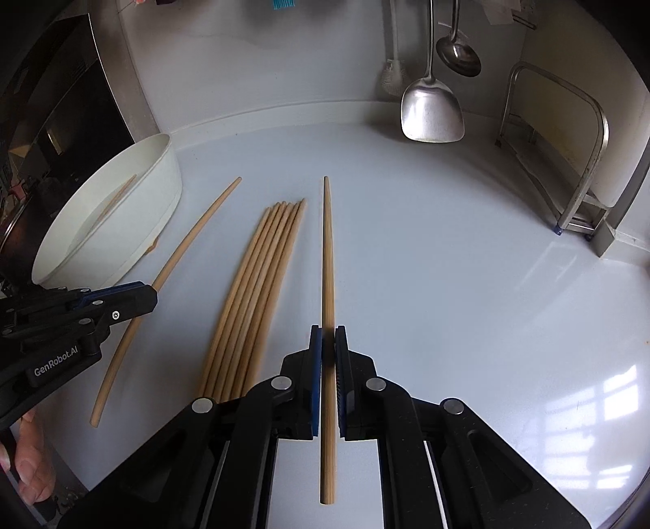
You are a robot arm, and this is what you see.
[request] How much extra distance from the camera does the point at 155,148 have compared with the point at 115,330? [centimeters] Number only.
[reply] 11.5
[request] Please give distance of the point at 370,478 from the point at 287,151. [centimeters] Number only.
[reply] 37.8
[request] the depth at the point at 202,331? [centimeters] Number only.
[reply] 17.9
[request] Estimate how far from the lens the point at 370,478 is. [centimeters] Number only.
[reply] 11.2
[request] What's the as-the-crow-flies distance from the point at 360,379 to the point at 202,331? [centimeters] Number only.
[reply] 14.9
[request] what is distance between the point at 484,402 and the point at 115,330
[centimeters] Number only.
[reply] 32.9
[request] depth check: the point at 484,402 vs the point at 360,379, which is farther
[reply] point at 484,402
